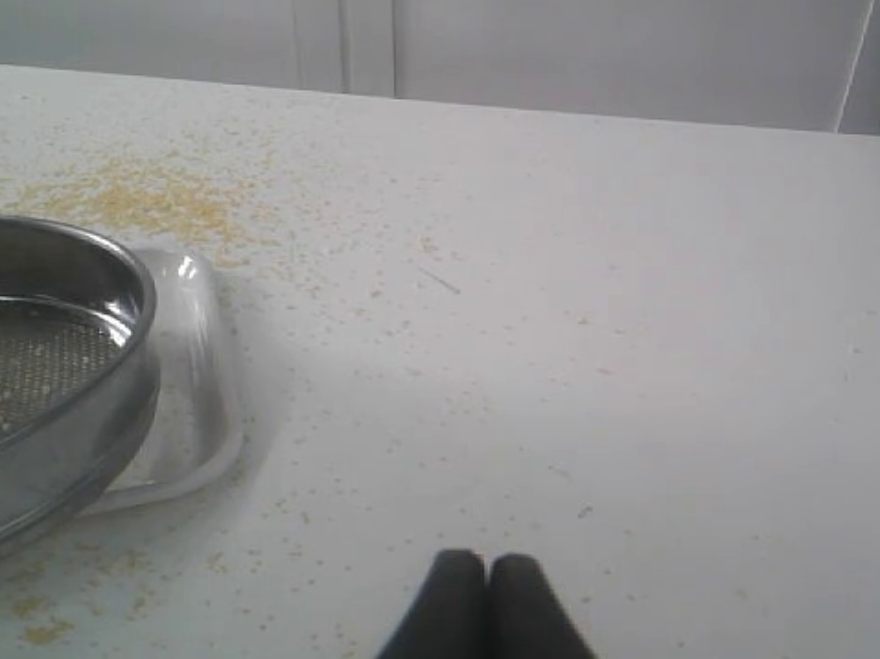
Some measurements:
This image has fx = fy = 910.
To be in line with the white tray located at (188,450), the fingertips should slide twelve centimetres left.
Straight-line range from the fingertips to the sieve: thirty-five centimetres.
Moving straight along its axis, the tool tip reaches the level of the white tray after twenty-four centimetres.
